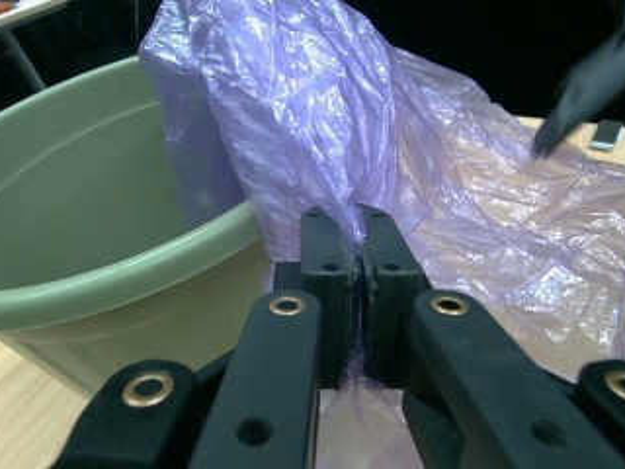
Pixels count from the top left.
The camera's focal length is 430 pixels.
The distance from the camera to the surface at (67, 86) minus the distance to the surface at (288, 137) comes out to 146 millimeters.
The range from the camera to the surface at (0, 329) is 122 millimeters.
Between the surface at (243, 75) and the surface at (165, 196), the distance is 204 millimeters.
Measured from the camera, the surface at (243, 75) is 128 millimeters away.
